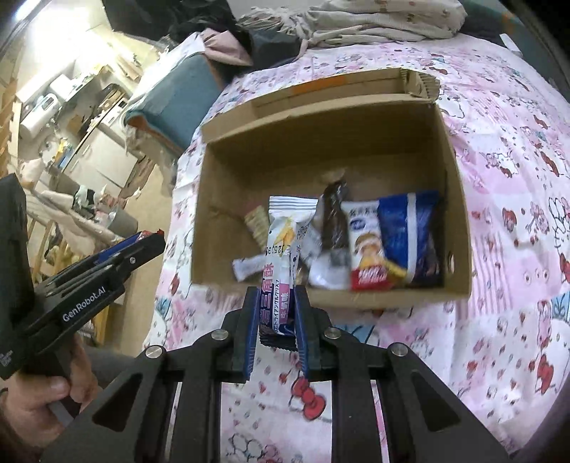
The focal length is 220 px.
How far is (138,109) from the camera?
1.334ft

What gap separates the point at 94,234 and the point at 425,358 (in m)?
1.720

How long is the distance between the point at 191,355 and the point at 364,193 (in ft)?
0.859

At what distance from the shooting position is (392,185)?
0.245m

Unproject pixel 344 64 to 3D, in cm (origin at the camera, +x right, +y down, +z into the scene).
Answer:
(20.9, -52.3, 49.1)

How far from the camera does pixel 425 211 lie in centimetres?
18.9

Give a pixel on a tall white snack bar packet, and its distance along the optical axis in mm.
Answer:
[281,256], 120 mm

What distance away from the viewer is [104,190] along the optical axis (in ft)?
5.884

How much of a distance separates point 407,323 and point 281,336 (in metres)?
0.178

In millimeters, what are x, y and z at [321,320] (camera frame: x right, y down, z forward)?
(20, 37, 92)

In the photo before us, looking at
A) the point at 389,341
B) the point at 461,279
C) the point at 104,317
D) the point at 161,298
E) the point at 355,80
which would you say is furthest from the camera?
the point at 104,317

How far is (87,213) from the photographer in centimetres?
160.3

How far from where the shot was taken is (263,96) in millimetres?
357

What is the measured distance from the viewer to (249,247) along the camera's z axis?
32.5 centimetres

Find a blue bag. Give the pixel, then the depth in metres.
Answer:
(408, 234), 0.194 metres

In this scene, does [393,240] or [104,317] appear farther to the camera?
[104,317]

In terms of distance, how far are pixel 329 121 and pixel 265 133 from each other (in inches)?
2.99

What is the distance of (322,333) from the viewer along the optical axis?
0.081 meters

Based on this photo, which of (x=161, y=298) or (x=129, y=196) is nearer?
(x=161, y=298)
